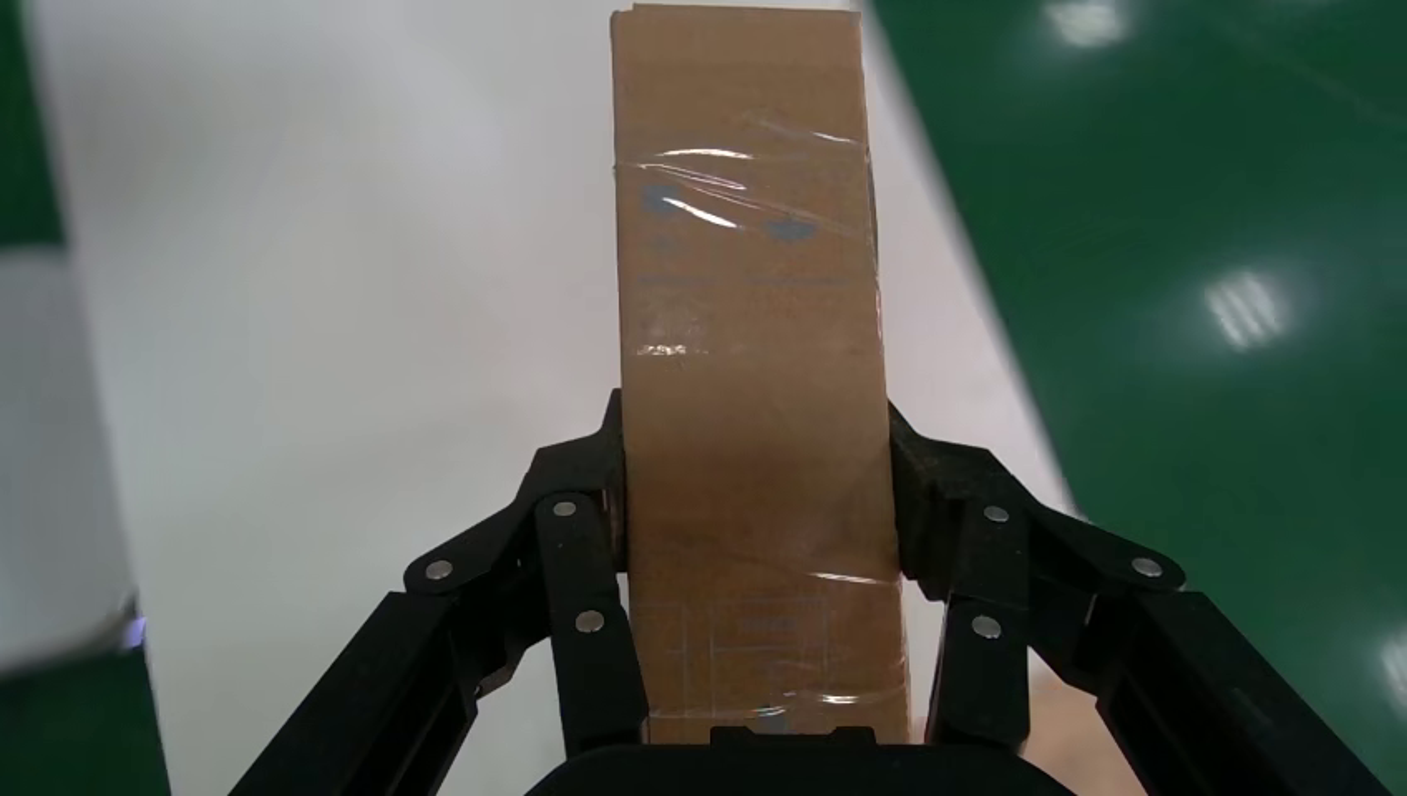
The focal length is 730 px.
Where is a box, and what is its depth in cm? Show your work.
Pixel: (764, 551)
Edges: (623, 384), (881, 365)
Apparent size = sqrt((881 - 623)**2 + (384 - 365)**2) = 259 px
Physical size ~ 5.1 cm
Depth = focal length * physical size / apparent size = 730 * 5.1 / 259 = 14.4 cm
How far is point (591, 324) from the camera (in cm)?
47.3
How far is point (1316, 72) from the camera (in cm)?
57.1
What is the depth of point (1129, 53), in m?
0.559
